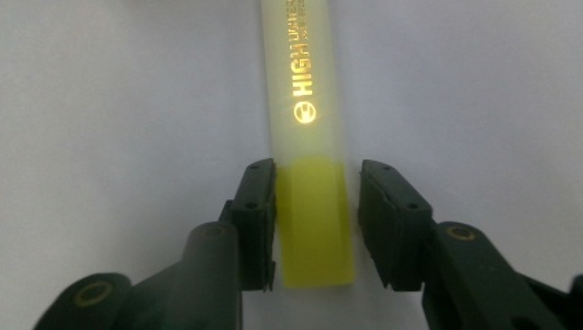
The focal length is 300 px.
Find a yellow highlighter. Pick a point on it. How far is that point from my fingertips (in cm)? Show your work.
Where the fingertips would meet: at (314, 182), depth ≈ 11.2 cm
Yellow highlighter: at (307, 139), depth ≈ 9.0 cm
Forward = object depth − fingertip depth = 9.0 − 11.2 = -2.2 cm
Right of the fingertips ≈ -0.4 cm
Down from the fingertips ≈ -1.4 cm
Distance = √(forward² + right² + down²) = √((-2.2)² + (-0.4)² + (-1.4)²) = 2.6 cm
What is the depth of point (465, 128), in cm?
11.4
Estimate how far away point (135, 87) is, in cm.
11.9
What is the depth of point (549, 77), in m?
0.12
